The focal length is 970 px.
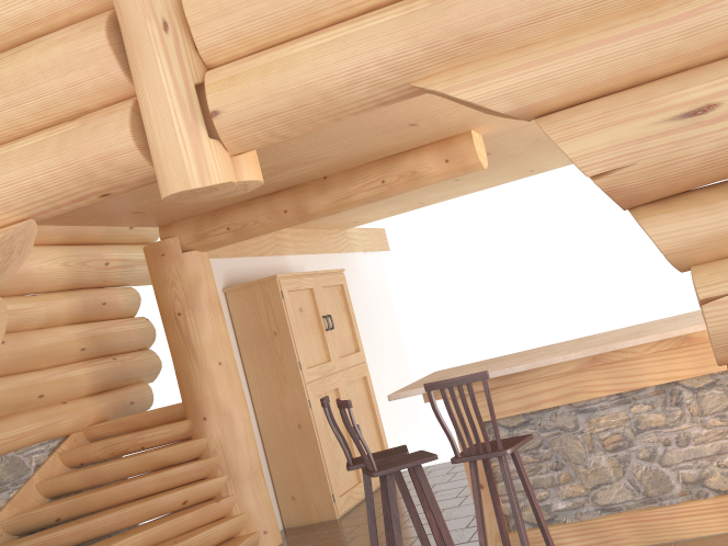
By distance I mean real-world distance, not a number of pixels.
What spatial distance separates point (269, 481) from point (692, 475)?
470 centimetres

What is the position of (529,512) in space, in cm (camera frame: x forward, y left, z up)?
(612, -105, -153)

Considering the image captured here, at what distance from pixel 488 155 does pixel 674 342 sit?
13.6 ft

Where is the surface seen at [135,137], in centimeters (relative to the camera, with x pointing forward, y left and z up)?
(503, 117, 69)

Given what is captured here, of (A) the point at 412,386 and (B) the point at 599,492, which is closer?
(B) the point at 599,492

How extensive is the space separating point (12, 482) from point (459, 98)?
5.56m

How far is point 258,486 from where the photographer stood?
874 cm

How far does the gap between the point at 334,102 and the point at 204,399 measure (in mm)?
4566

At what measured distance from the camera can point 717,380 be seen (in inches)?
227

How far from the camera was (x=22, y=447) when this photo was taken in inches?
327

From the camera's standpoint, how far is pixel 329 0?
4.69 metres

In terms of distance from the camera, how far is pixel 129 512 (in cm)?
802

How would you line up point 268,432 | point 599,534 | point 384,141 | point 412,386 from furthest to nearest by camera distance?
1. point 268,432
2. point 384,141
3. point 412,386
4. point 599,534

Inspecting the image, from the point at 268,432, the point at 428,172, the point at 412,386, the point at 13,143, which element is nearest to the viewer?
the point at 13,143

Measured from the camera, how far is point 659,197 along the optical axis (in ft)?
14.1

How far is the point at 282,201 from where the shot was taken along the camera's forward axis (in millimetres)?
8379

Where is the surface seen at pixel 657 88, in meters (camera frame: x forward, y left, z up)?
(4.19, -1.27, 0.80)

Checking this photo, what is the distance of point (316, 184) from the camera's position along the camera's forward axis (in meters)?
8.32

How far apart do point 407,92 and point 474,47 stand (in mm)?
402

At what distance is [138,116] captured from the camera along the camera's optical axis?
5.09m

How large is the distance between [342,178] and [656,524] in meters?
3.88

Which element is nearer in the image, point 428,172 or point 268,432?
point 428,172

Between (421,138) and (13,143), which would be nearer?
(13,143)
